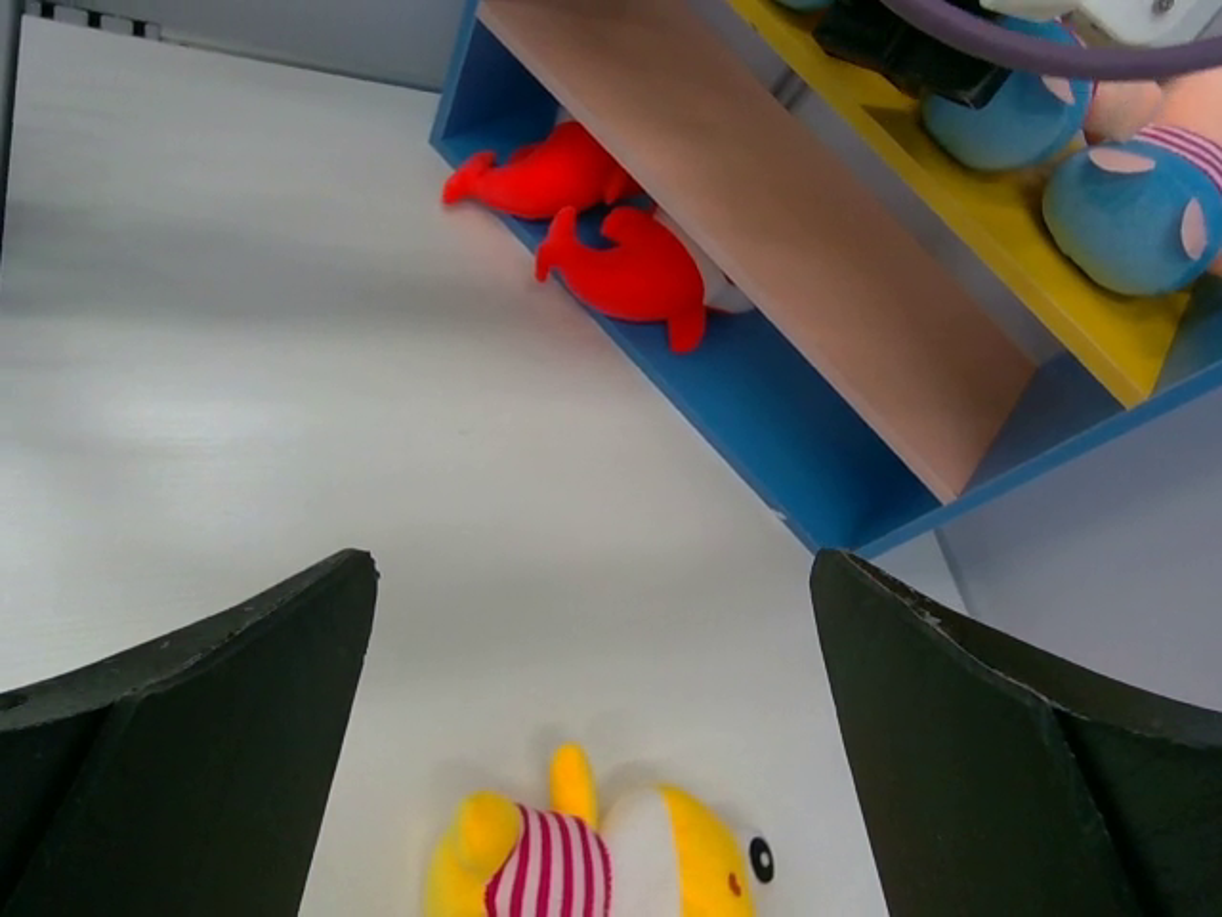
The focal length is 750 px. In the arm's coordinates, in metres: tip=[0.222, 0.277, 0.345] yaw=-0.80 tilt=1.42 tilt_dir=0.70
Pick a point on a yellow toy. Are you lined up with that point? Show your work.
Yellow toy: pixel (659, 858)
Going straight down, the gripper lands at: (343, 776)
Offset right in the picture ≈ 0.152 m
Offset up in the picture ≈ -0.040 m
Picture right, in the arm's axes = (cos(yaw), sin(yaw)) = (cos(-0.80), sin(-0.80)) = (0.697, -0.717)
Picture up, in the arm's axes = (-sin(yaw), cos(yaw)) = (0.717, 0.697)
Move = offset right * picture right + offset up * picture up = 0.152 * (0.697, -0.717) + (-0.040) * (0.717, 0.697) = (0.077, -0.137) m
New position = tip + move = (0.222, 0.277) + (0.077, -0.137) = (0.299, 0.140) m
Length of the move = sqrt(0.077^2 + (-0.137)^2) = 0.157 m
Lined up (within 0.02 m)? 0.157 >= 0.02, so no
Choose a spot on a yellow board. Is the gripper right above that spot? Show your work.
Yellow board: pixel (1121, 335)
Going straight down, the gripper lands at: (343, 776)
Offset right in the picture ≈ 0.338 m
Offset up in the picture ≈ 0.211 m
Picture right, in the arm's axes = (cos(yaw), sin(yaw)) = (cos(-0.80), sin(-0.80)) = (0.697, -0.717)
Picture up, in the arm's axes = (-sin(yaw), cos(yaw)) = (0.717, 0.697)
Move = offset right * picture right + offset up * picture up = 0.338 * (0.697, -0.717) + 0.211 * (0.717, 0.697) = (0.387, -0.095) m
New position = tip + move = (0.222, 0.277) + (0.387, -0.095) = (0.609, 0.182) m
Length of the move = sqrt(0.387^2 + (-0.095)^2) = 0.398 m
Lined up (within 0.02 m)? 0.398 >= 0.02, so no
